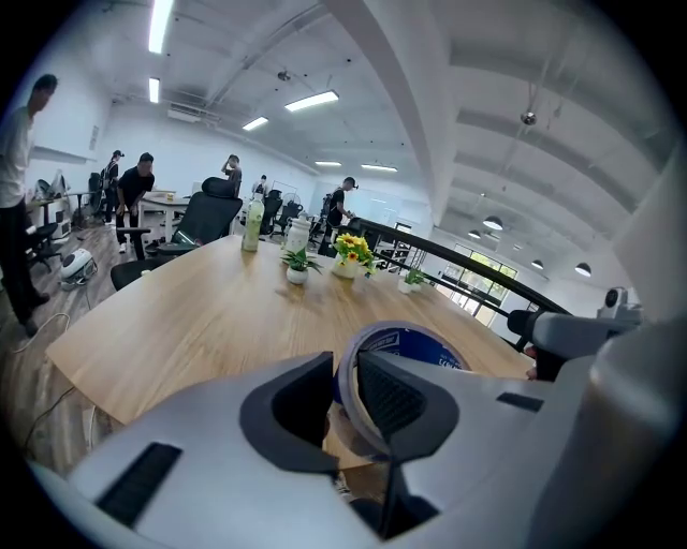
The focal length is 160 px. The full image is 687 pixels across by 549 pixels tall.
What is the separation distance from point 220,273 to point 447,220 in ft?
20.681

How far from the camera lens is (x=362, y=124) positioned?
10.000 ft

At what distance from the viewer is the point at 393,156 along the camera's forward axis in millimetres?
4005

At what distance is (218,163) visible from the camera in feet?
10.875

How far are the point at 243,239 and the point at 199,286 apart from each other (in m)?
0.319

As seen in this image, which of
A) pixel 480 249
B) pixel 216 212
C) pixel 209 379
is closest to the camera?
pixel 209 379

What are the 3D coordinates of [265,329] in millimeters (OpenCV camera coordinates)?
(-137, 95, 257)

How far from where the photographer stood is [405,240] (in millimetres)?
1141

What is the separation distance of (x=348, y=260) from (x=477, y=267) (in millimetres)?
894

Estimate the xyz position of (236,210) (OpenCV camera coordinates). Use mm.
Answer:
(-720, -429, 921)

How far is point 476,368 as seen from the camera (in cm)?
30.8

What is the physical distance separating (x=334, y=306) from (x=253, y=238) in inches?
16.10

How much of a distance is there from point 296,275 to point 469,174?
501.9cm

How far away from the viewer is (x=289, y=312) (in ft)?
1.063

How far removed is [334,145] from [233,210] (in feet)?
16.404

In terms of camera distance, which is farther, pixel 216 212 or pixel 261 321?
pixel 216 212

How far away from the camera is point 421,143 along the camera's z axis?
151.9cm

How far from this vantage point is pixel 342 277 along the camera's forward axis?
629 millimetres

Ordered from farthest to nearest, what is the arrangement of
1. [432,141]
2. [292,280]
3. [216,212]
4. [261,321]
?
[432,141] → [216,212] → [292,280] → [261,321]

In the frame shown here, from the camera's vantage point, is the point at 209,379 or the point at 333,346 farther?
the point at 333,346

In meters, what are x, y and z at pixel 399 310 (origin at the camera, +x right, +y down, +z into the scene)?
(0.179, 0.116, 0.507)

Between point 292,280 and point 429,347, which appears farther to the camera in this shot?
point 292,280

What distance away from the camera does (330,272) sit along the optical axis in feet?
2.077
